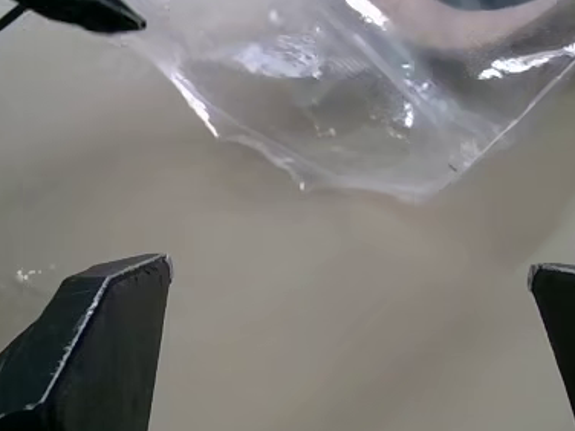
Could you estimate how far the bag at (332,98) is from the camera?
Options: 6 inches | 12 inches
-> 12 inches
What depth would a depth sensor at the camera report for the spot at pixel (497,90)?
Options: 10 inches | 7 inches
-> 10 inches
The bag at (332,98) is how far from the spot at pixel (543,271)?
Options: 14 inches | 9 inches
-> 9 inches
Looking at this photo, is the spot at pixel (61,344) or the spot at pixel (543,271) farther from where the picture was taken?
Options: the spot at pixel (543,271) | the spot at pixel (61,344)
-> the spot at pixel (543,271)
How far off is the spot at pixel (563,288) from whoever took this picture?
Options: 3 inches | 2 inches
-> 3 inches
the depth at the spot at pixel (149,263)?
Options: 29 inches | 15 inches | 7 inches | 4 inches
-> 4 inches
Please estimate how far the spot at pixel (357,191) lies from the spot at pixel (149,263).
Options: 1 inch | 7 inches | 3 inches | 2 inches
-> 7 inches
